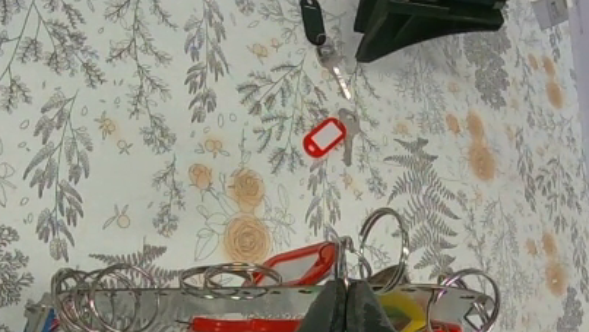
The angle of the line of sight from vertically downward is 38 deg.
